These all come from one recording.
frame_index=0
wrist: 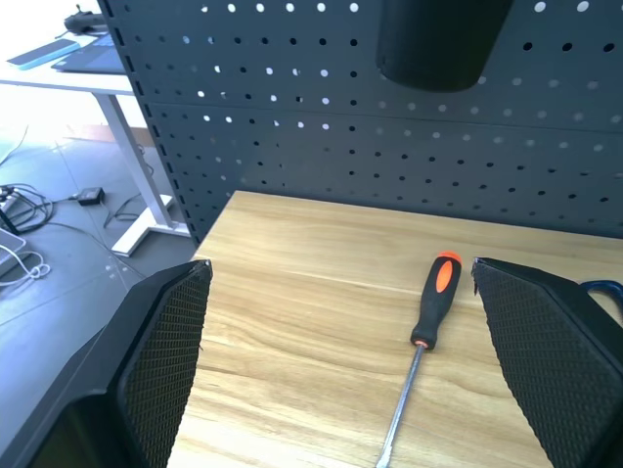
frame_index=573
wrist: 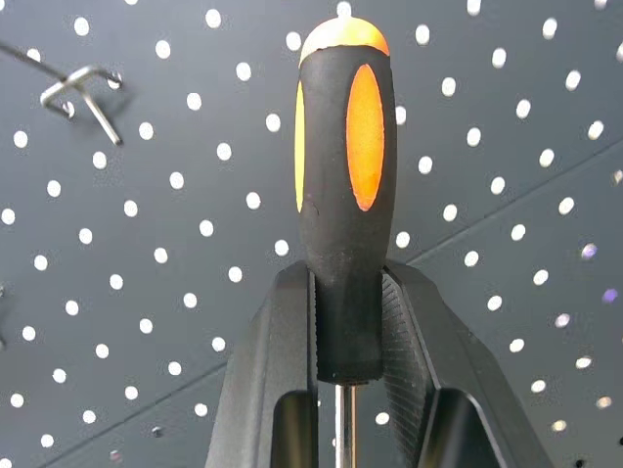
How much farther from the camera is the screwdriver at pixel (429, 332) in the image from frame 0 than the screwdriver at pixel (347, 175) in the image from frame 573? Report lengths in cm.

20.0 cm

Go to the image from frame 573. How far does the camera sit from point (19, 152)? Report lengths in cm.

roughly 16.1 cm

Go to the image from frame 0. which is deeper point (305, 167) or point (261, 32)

point (305, 167)

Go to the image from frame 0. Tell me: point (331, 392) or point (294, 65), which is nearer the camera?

point (331, 392)

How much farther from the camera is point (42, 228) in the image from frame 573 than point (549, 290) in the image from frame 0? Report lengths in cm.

8.9 cm

